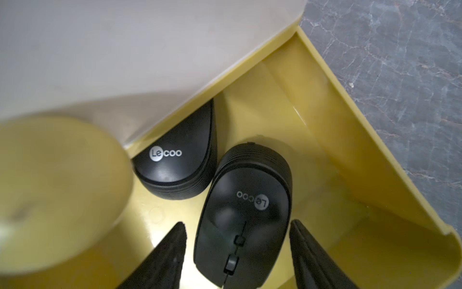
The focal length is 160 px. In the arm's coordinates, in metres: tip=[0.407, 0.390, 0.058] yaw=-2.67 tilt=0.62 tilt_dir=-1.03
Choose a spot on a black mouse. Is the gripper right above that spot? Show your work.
Black mouse: pixel (247, 207)
Where the gripper would land: (234, 233)
Gap right in the picture ~ 0.007 m
Gap up in the picture ~ 0.014 m
Picture right, in the arm's axes = (cos(yaw), sin(yaw)) = (cos(-2.67), sin(-2.67)) = (-0.891, -0.454)
Picture up, in the arm's axes = (-sin(yaw), cos(yaw)) = (0.454, -0.891)
Move = gap right * picture right + gap up * picture up = 0.007 * (-0.891, -0.454) + 0.014 * (0.454, -0.891) = (0.000, -0.016) m
Target = tip + move = (0.407, 0.390) + (0.000, -0.016) = (0.407, 0.374) m
Length of the move = sqrt(0.000**2 + (-0.016)**2) = 0.016 m
Lined up (within 0.02 m)? 0.016 < 0.02, so yes
